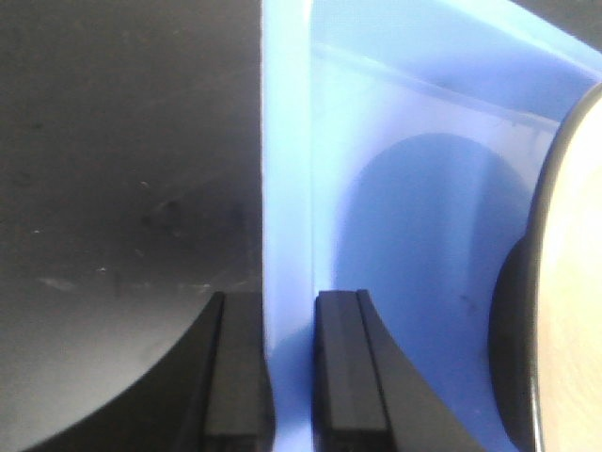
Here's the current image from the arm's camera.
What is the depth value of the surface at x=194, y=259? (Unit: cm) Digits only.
33.6
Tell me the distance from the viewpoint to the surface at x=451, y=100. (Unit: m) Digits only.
0.200
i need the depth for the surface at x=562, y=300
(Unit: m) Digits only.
0.191
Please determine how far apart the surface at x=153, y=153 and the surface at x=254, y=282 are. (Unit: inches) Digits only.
4.5
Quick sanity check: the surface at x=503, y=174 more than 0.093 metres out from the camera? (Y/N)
Y
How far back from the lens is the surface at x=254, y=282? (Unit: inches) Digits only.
12.8
